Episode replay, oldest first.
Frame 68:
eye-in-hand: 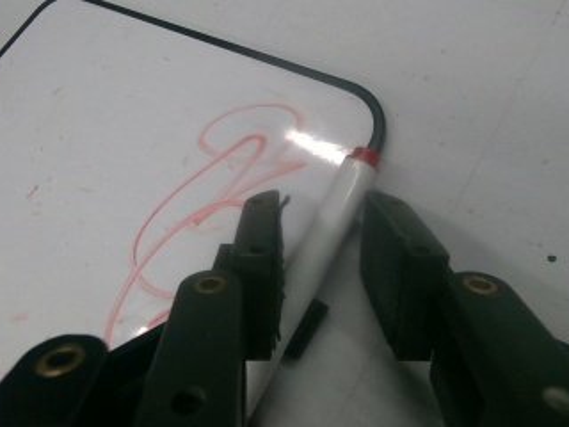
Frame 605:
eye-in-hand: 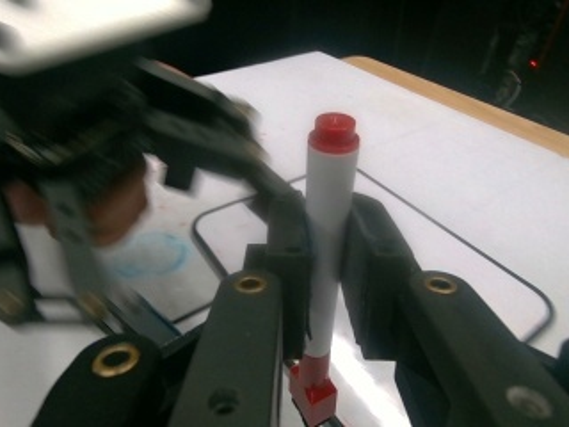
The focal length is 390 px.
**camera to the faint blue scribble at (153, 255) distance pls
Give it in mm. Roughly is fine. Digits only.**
269

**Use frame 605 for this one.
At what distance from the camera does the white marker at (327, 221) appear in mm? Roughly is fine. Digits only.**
93

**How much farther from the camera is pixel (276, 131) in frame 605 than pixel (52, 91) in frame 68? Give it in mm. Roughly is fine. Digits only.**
236

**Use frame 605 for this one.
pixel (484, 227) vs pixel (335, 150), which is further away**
pixel (484, 227)

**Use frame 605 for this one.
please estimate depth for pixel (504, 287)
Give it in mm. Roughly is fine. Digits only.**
246

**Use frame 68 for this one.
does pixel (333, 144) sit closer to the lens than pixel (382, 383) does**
no

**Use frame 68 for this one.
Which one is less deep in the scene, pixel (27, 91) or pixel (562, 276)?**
pixel (562, 276)

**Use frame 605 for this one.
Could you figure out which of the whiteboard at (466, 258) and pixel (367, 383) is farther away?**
whiteboard at (466, 258)

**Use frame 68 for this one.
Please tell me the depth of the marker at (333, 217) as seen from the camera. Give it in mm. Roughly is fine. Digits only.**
103

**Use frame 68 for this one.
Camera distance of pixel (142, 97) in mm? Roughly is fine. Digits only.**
158

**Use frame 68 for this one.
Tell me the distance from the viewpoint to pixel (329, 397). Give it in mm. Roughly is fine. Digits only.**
100

